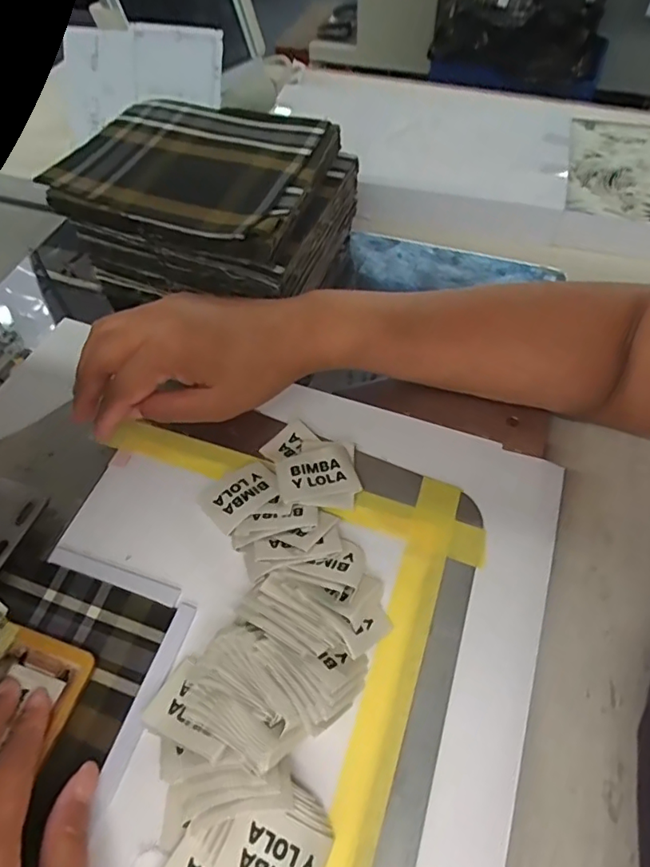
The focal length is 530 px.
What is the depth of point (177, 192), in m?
0.370
